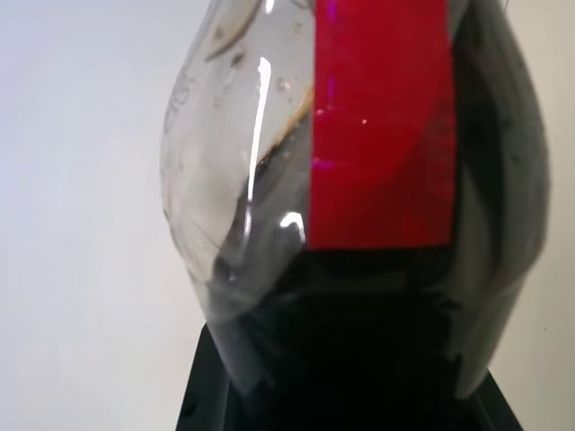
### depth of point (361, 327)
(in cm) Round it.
Roughly 7cm from the viewpoint.

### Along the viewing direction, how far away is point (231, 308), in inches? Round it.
7in or so.

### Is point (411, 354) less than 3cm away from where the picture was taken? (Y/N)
N

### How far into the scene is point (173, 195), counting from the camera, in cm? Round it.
Around 25cm.

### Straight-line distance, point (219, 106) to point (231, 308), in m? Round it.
I'd say 0.14m.

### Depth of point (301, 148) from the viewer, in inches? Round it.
7in, roughly.

